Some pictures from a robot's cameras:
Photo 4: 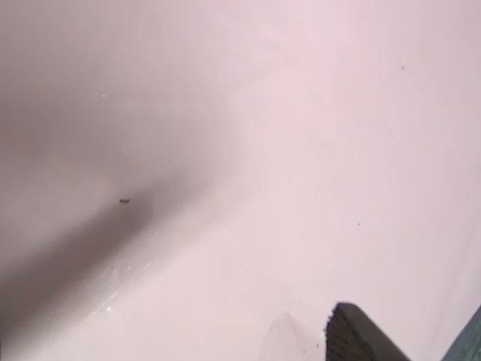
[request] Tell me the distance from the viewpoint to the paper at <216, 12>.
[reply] 0.103 metres or so.
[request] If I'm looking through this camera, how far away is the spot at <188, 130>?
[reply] The spot at <188, 130> sits about 0.111 metres away.
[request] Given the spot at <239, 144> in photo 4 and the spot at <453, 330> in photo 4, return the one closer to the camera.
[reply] The spot at <239, 144> in photo 4 sits closer.
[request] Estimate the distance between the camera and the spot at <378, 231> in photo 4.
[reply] Maybe 0.179 metres.
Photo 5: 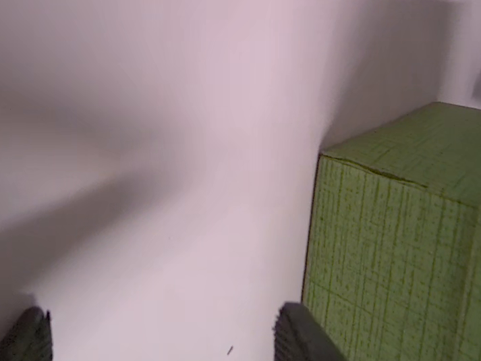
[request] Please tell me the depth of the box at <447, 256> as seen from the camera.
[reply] It's 0.157 metres away.
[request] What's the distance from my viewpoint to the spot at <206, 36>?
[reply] 0.111 metres, roughly.
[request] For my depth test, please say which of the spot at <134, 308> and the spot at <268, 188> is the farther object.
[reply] My answer is the spot at <268, 188>.
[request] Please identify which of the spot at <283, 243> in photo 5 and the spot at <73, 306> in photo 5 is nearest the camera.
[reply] Looks like the spot at <73, 306> in photo 5.
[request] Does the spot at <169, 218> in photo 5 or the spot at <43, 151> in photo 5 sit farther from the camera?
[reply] That would be the spot at <169, 218> in photo 5.
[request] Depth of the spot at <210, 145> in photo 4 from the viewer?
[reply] Its depth is about 0.117 metres.
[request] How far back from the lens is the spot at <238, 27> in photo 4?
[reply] About 0.109 metres.
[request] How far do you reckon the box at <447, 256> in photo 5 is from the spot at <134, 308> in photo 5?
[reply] The distance is about 0.096 metres.
